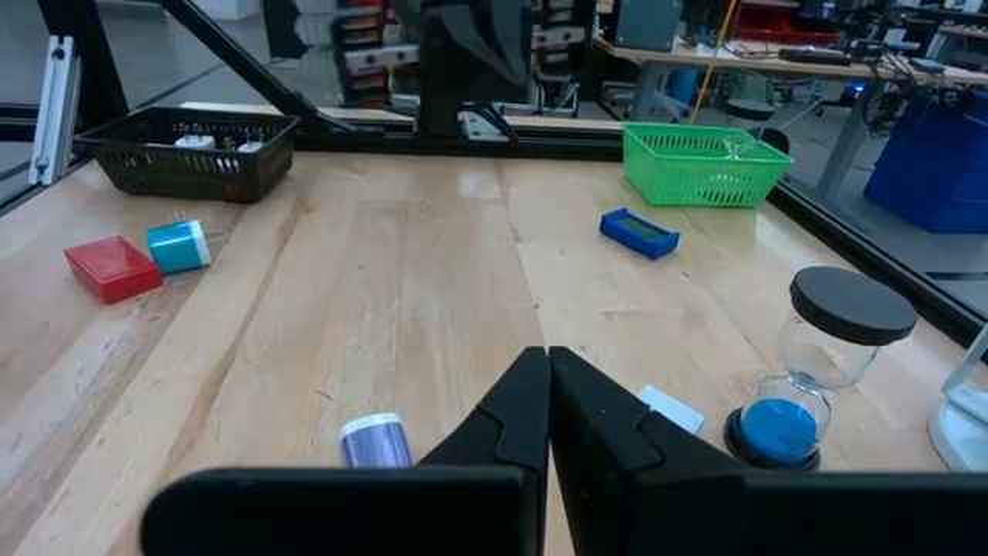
> Where is the blue-sand hourglass located with respect to the camera? Answer as x, y, z in cm, with axes x forward, y right, z up.
[20.1, 14.4, -1.4]
